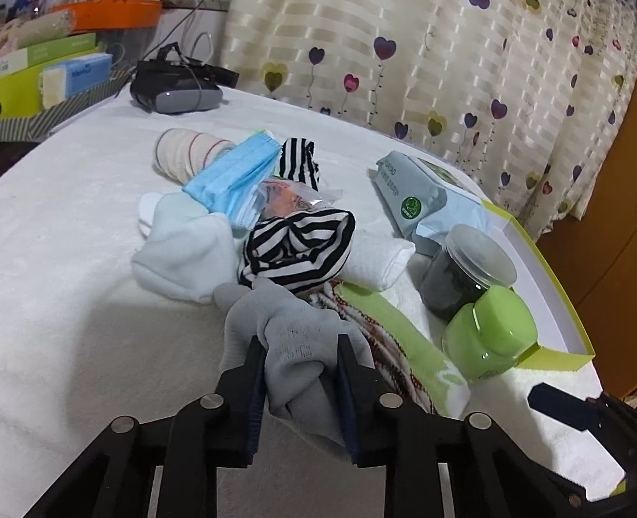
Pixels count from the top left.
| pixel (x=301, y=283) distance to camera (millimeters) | 152 |
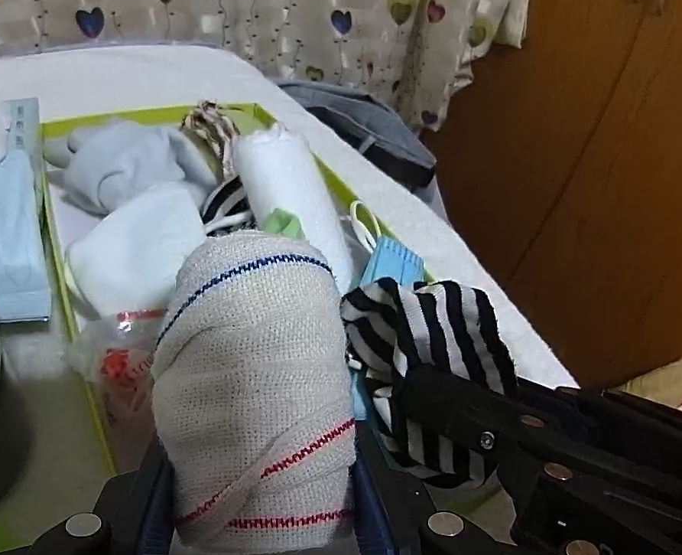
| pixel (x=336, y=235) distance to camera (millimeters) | 198 |
